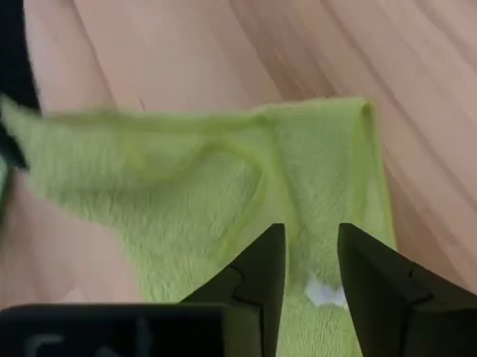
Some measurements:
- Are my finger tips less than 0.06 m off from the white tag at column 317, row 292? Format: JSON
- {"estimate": false}
